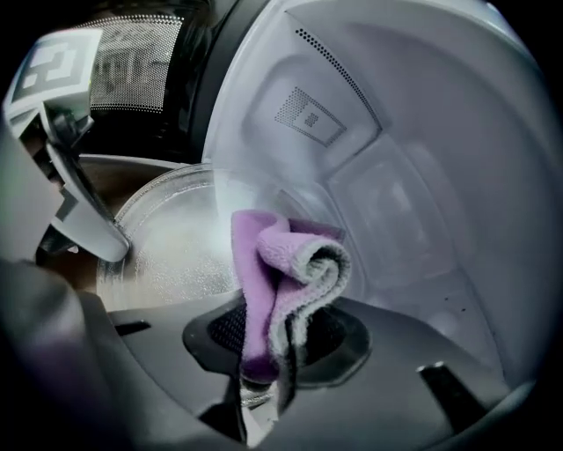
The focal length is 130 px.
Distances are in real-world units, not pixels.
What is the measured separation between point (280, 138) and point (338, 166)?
15.4cm

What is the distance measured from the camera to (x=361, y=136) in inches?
8.08

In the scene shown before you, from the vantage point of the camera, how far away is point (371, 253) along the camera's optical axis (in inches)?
9.63

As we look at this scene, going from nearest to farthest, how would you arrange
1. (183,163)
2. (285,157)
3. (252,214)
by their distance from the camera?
(252,214) → (183,163) → (285,157)

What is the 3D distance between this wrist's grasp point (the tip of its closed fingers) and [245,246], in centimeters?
4.3

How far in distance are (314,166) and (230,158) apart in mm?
171

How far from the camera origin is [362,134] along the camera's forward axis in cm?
20.2

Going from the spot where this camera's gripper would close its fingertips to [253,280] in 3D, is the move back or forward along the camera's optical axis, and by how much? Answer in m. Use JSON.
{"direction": "back", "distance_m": 0.028}

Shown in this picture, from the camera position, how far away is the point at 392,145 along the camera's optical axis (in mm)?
182

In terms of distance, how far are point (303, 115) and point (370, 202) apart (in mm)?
207

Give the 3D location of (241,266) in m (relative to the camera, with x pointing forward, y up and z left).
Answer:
(0.085, -0.028, 0.027)

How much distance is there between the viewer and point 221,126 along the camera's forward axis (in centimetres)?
12.3

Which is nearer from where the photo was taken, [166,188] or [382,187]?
[166,188]

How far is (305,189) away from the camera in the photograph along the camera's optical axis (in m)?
0.26

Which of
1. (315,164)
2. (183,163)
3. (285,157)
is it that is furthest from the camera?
(315,164)

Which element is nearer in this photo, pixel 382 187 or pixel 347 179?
pixel 382 187

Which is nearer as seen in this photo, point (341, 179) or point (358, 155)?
point (358, 155)

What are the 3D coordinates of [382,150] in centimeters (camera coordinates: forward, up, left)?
(20.4, 14.4, -19.5)

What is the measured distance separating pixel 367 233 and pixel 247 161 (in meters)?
0.27

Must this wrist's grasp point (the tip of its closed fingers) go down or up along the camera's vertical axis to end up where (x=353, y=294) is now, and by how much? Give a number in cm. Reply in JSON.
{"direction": "down", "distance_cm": 7.6}

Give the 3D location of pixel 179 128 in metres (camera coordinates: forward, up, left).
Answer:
(0.113, 0.113, 0.120)

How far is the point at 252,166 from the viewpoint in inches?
7.59

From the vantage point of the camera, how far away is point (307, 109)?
0.513ft

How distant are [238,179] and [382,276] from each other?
312 millimetres

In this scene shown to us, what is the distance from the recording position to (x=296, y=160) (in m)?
0.24

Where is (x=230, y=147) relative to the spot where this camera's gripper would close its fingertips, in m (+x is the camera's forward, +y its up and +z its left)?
(0.046, 0.152, 0.059)

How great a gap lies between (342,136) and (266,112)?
15.7 centimetres
